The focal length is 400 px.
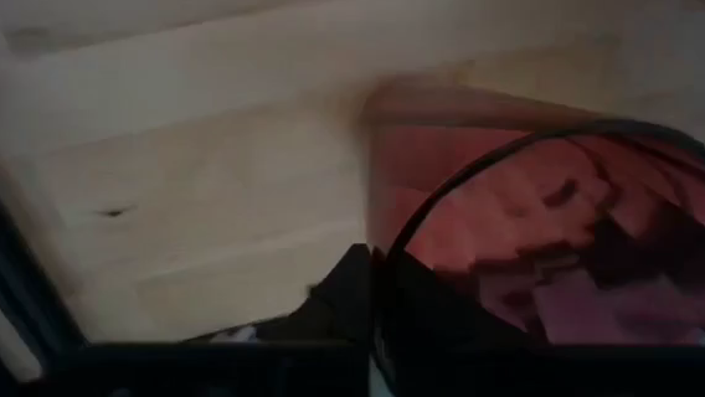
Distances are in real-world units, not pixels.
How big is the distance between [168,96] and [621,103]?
27.9 cm

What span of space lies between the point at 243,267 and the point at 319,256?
0.163ft

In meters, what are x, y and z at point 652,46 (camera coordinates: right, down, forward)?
(0.186, -0.094, 0.253)

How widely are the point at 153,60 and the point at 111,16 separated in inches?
1.00

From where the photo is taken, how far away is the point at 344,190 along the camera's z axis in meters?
0.250

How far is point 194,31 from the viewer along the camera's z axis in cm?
19.5

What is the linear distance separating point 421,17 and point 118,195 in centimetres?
19.4

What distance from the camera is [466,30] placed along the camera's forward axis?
0.224 m

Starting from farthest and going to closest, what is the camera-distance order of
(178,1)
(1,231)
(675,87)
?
(675,87) > (1,231) > (178,1)

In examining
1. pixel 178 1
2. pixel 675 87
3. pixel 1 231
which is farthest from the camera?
pixel 675 87

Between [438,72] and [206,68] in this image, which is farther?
[438,72]

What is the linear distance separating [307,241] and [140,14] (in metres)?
0.155

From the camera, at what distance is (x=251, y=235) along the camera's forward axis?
0.250 metres

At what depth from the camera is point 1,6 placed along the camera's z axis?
17.3 centimetres

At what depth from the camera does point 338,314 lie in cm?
6.7

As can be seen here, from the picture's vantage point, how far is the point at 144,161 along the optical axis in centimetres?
21.7

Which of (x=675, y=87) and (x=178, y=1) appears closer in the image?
(x=178, y=1)

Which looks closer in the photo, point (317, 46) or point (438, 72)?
point (317, 46)

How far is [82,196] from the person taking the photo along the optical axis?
218 millimetres

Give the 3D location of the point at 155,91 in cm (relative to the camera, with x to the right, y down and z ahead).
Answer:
(-10.1, -5.5, 20.3)

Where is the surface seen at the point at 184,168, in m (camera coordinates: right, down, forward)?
(-0.095, -0.017, 0.223)

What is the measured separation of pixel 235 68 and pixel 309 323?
0.576 ft

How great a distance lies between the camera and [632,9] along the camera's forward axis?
0.240 m
